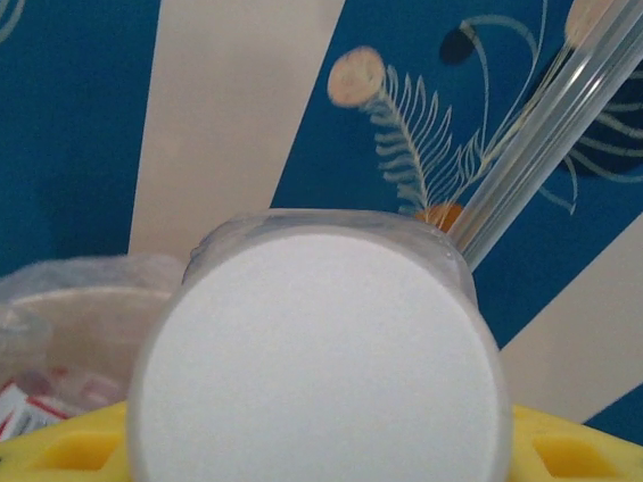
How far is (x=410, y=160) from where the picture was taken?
1.512 feet

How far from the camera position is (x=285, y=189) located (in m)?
0.429

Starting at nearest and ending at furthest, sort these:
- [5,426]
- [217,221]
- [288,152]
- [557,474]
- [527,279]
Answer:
[557,474]
[5,426]
[288,152]
[217,221]
[527,279]

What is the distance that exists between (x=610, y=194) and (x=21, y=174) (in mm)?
520

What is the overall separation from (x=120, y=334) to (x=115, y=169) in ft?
0.431

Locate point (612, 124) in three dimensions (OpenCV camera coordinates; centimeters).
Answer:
(28.1, -11.3, 43.6)

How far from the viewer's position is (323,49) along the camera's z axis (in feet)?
1.136

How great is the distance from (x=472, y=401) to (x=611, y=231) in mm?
466

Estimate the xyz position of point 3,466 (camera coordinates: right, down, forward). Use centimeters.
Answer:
(-4.4, 3.1, 6.0)

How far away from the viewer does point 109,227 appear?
1.278 feet

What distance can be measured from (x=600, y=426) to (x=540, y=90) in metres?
0.341

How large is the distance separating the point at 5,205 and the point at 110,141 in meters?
0.099

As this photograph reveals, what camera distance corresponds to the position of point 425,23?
0.361m

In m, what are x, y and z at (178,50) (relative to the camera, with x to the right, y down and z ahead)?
(-0.099, -0.132, 0.308)

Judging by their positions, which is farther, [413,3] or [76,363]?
[413,3]

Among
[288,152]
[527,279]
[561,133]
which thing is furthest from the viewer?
[527,279]

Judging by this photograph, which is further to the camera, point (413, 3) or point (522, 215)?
point (522, 215)

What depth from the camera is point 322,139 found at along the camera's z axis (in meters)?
0.404

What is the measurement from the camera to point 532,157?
492 millimetres

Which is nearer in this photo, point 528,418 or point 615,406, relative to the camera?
point 528,418

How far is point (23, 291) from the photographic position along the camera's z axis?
0.837 feet

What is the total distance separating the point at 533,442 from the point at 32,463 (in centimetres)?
7.5

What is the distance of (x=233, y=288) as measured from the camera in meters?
0.058
